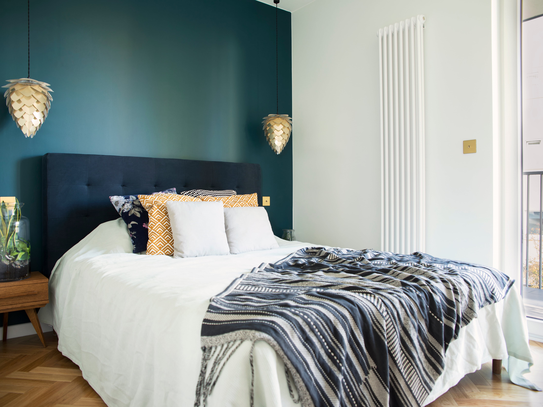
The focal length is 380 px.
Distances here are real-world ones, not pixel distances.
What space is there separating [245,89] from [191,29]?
721 mm

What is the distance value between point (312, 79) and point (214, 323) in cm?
325

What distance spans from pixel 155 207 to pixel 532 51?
277 cm

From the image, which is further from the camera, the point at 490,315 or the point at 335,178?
the point at 335,178

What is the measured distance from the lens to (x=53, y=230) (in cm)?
251

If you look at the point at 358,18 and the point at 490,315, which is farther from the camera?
the point at 358,18

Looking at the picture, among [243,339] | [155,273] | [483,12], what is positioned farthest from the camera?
[483,12]

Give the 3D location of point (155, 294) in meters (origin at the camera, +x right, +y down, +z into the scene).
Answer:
(-0.45, 0.35, 1.46)

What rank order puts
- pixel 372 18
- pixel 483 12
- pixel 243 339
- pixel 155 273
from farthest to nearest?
pixel 372 18 > pixel 483 12 > pixel 155 273 > pixel 243 339

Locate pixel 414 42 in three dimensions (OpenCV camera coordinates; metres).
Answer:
(1.11, -1.24, 2.96)

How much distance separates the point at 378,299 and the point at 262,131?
108 inches

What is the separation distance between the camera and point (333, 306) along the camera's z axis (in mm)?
1223

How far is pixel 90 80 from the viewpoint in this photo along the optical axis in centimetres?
280

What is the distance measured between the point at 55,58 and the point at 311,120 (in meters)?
2.31

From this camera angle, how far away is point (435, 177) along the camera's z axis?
2.91 meters

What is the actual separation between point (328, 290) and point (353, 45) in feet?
9.15

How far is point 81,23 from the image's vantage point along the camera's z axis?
2.76 meters

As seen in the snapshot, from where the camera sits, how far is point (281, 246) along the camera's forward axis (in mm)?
2942

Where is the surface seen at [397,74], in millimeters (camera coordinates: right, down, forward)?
(1002, -1031, 3041)

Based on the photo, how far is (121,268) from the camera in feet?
6.33

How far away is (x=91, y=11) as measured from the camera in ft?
9.20

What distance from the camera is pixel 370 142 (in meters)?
3.35

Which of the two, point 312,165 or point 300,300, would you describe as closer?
point 300,300
